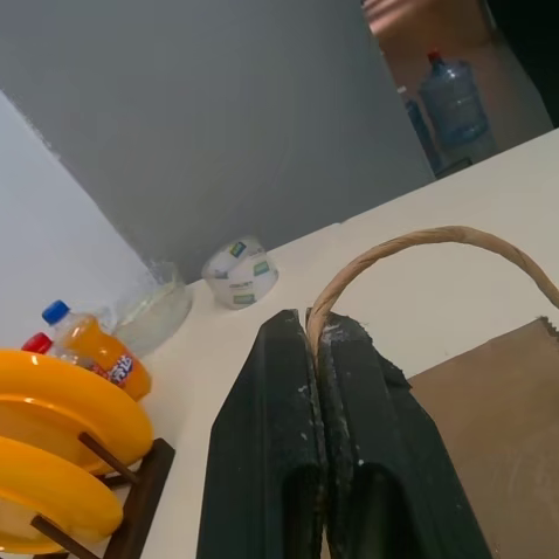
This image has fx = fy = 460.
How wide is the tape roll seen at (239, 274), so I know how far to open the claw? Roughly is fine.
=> roughly 9 cm
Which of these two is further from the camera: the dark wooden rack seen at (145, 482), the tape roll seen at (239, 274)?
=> the tape roll
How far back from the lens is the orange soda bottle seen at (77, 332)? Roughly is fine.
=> roughly 52 cm
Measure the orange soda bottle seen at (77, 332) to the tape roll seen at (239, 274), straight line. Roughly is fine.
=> roughly 20 cm
